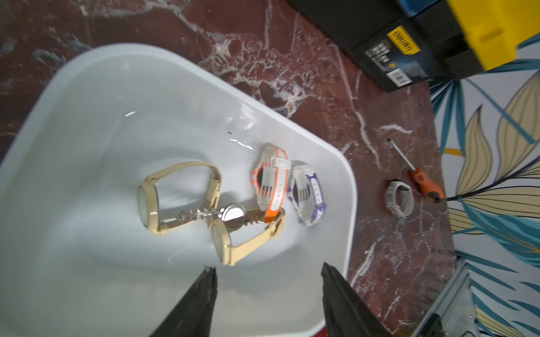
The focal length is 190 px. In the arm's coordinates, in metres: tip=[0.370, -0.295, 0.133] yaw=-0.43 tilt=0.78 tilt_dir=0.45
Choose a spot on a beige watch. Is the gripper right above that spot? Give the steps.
Beige watch: pixel (224, 246)
Going straight down, the gripper lands at: (224, 241)
Error right in the picture ≈ 0.000 m
Error up in the picture ≈ -0.003 m
Picture right, in the arm's axes = (cos(yaw), sin(yaw)) = (cos(-0.43), sin(-0.43)) = (0.909, -0.417)
Picture up, in the arm's axes = (-sin(yaw), cos(yaw)) = (0.417, 0.909)
Move = error right · picture right + error up · picture up = 0.000 · (0.909, -0.417) + (-0.003) · (0.417, 0.909) = (-0.001, -0.003) m
Goal = tip + move = (0.370, -0.295) + (-0.001, -0.003) = (0.369, -0.298) m
Distance to move = √((-0.001)² + (-0.003)²) = 0.003 m
Lined up (within 0.02 m)? 0.003 < 0.02, so yes
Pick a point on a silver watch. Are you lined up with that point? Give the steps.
Silver watch: pixel (232, 218)
Going straight down, the gripper lands at: (224, 241)
Error right in the picture ≈ 0.016 m
Error up in the picture ≈ 0.014 m
Picture right, in the arm's axes = (cos(yaw), sin(yaw)) = (cos(-0.43), sin(-0.43)) = (0.909, -0.417)
Picture up, in the arm's axes = (-sin(yaw), cos(yaw)) = (0.417, 0.909)
Move = error right · picture right + error up · picture up = 0.016 · (0.909, -0.417) + 0.014 · (0.417, 0.909) = (0.020, 0.006) m
Goal = tip + move = (0.370, -0.295) + (0.020, 0.006) = (0.390, -0.289) m
Distance to move = √(0.020² + 0.006²) = 0.021 m
Lined up (within 0.02 m)? 0.021 ≥ 0.02, so no
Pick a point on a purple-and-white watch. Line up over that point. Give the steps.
Purple-and-white watch: pixel (307, 195)
Going straight down, the gripper lands at: (224, 241)
Error right in the picture ≈ 0.100 m
Error up in the picture ≈ 0.032 m
Picture right, in the arm's axes = (cos(yaw), sin(yaw)) = (cos(-0.43), sin(-0.43)) = (0.909, -0.417)
Picture up, in the arm's axes = (-sin(yaw), cos(yaw)) = (0.417, 0.909)
Move = error right · picture right + error up · picture up = 0.100 · (0.909, -0.417) + 0.032 · (0.417, 0.909) = (0.104, -0.013) m
Goal = tip + move = (0.370, -0.295) + (0.104, -0.013) = (0.474, -0.308) m
Distance to move = √(0.104² + (-0.013)²) = 0.105 m
Already lined up (within 0.02 m)? 0.105 ≥ 0.02, so no
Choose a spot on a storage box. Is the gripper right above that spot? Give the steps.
Storage box: pixel (96, 140)
Going straight down, the gripper lands at: (224, 241)
Error right in the picture ≈ -0.089 m
Error up in the picture ≈ 0.074 m
Picture right, in the arm's axes = (cos(yaw), sin(yaw)) = (cos(-0.43), sin(-0.43)) = (0.909, -0.417)
Picture up, in the arm's axes = (-sin(yaw), cos(yaw)) = (0.417, 0.909)
Move = error right · picture right + error up · picture up = -0.089 · (0.909, -0.417) + 0.074 · (0.417, 0.909) = (-0.050, 0.104) m
Goal = tip + move = (0.370, -0.295) + (-0.050, 0.104) = (0.320, -0.191) m
Distance to move = √((-0.050)² + 0.104²) = 0.115 m
Lined up (within 0.02 m)? 0.115 ≥ 0.02, so no
